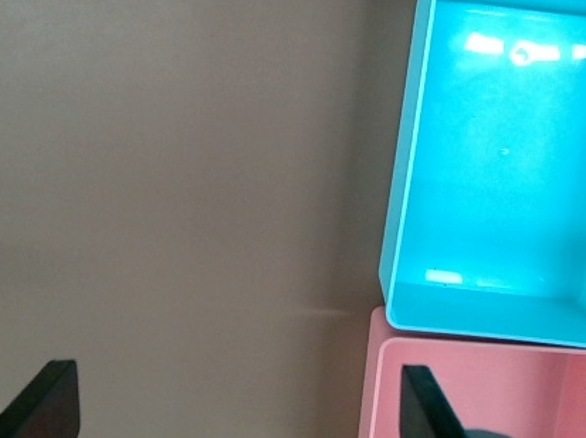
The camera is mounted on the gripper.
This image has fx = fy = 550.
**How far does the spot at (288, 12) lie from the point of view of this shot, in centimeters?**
53.7 cm

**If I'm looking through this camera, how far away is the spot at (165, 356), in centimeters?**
61.4 cm

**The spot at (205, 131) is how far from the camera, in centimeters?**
56.2 cm

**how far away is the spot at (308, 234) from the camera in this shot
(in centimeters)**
58.8 cm

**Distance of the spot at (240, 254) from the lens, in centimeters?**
59.1 cm

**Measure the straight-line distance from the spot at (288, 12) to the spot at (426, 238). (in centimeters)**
27.8 cm

